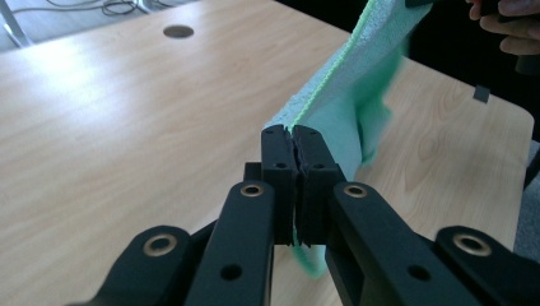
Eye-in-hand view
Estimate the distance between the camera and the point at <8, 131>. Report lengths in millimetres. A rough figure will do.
278 mm

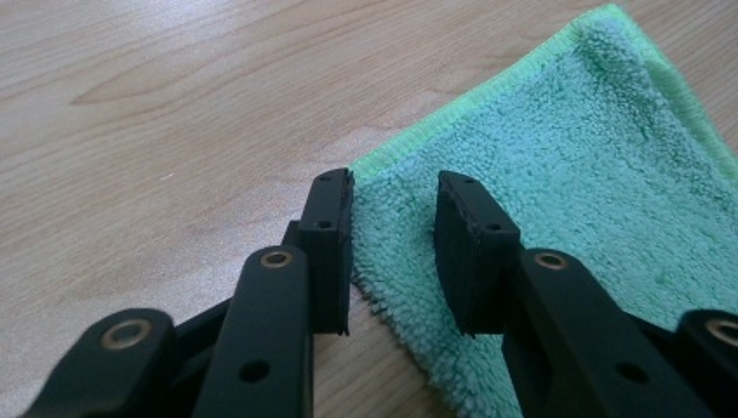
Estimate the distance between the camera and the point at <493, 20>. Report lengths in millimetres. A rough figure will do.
158 mm

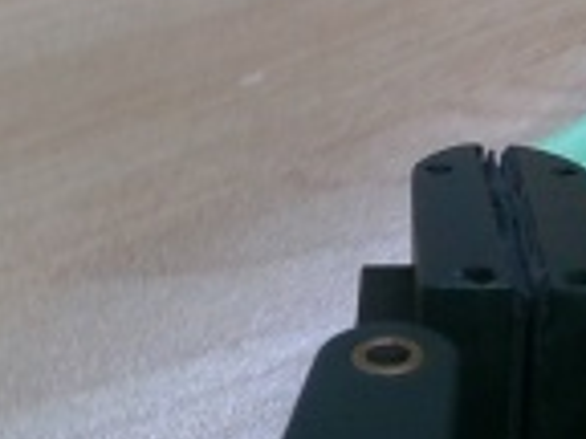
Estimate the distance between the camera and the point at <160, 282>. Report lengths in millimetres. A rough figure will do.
122 mm

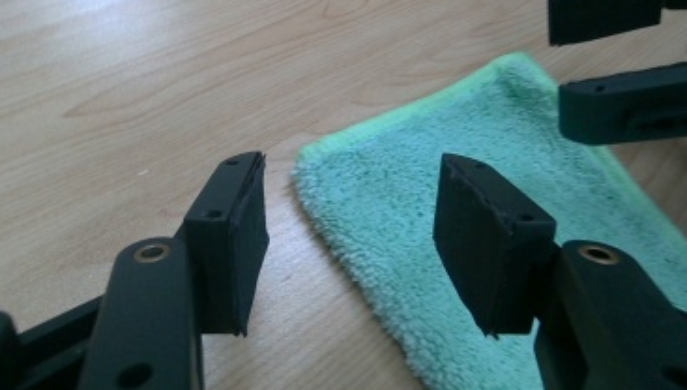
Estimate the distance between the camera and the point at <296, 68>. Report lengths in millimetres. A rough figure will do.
183 mm

